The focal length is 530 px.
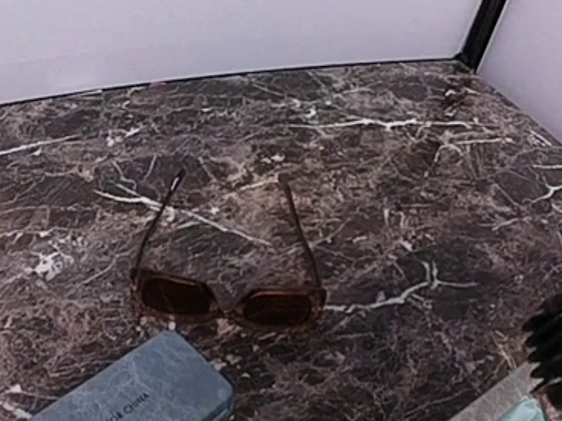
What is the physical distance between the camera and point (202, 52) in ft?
2.151

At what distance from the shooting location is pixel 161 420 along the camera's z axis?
294mm

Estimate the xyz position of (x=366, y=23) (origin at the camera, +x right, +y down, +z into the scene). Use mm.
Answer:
(127, -282, 752)

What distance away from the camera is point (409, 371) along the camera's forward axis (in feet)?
1.273

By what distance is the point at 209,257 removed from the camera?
439mm

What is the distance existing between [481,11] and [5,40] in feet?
2.508

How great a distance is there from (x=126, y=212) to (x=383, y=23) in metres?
0.515

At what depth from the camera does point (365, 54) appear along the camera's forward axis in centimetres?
79.3

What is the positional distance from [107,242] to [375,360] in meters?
0.239

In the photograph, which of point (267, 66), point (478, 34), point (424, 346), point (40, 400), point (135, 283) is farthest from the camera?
point (478, 34)

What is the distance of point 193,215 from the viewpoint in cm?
47.3

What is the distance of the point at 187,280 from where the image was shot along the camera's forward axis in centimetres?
36.6

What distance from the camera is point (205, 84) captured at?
0.637 metres

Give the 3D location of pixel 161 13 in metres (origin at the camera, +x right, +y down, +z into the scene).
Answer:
(-0.147, -0.233, 0.589)

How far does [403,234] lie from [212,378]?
25.7cm

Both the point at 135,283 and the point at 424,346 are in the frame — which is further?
the point at 424,346

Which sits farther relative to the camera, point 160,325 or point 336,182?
point 336,182

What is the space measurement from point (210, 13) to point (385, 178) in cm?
29.8

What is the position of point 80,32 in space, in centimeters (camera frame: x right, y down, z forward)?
(-23.5, -20.0, 55.5)

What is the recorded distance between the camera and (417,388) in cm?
37.7

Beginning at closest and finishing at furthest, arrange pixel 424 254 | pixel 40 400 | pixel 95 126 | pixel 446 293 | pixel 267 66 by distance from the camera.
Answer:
1. pixel 40 400
2. pixel 446 293
3. pixel 424 254
4. pixel 95 126
5. pixel 267 66

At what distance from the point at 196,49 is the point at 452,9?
0.453m

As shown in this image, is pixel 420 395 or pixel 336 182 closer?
pixel 420 395
